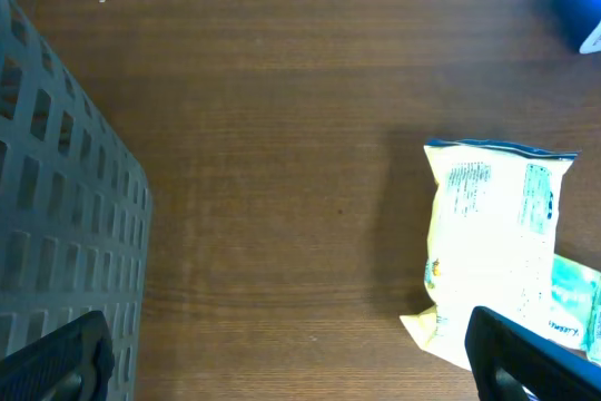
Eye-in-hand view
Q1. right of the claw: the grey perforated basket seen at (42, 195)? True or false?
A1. False.

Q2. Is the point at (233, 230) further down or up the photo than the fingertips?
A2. Up.

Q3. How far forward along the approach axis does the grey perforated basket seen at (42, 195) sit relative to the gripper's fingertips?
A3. Roughly 9 centimeters.

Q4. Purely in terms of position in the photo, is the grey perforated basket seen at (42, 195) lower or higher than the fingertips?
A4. Higher.

